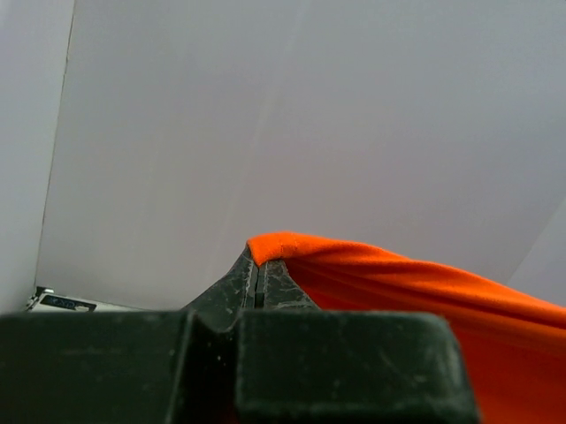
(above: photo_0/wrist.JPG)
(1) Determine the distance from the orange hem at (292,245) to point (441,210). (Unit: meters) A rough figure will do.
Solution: 0.85 m
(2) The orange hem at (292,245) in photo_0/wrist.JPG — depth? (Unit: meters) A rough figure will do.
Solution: 0.13 m
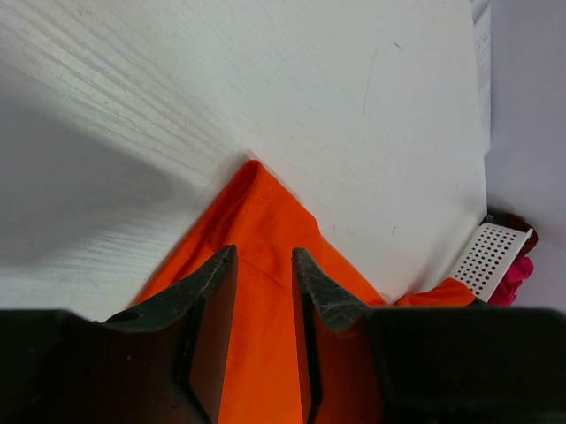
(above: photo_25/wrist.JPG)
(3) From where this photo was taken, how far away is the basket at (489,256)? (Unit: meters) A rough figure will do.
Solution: 0.68 m
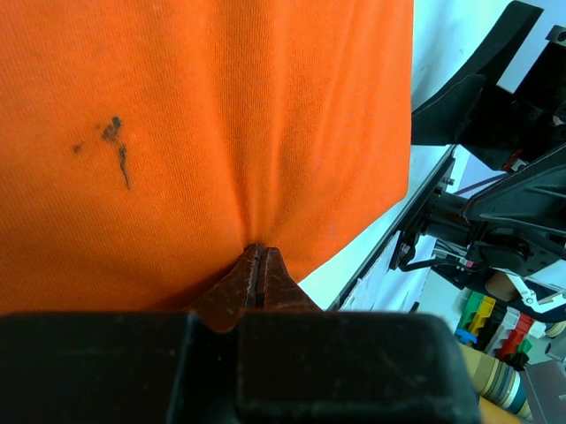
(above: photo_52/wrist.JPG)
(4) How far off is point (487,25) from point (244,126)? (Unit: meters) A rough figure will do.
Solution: 0.42 m
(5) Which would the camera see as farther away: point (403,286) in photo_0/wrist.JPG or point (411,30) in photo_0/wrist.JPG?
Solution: Point (411,30) in photo_0/wrist.JPG
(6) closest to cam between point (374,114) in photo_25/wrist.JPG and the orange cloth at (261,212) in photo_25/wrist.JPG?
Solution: The orange cloth at (261,212) in photo_25/wrist.JPG
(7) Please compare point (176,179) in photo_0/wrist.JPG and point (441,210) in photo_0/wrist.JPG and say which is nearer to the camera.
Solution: Point (176,179) in photo_0/wrist.JPG
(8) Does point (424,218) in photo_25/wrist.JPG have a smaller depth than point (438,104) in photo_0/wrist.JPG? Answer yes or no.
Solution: Yes
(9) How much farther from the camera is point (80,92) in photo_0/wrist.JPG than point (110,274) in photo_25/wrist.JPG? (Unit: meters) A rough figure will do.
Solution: 0.52 m
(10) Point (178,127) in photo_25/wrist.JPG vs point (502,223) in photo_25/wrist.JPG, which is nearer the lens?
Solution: Point (178,127) in photo_25/wrist.JPG
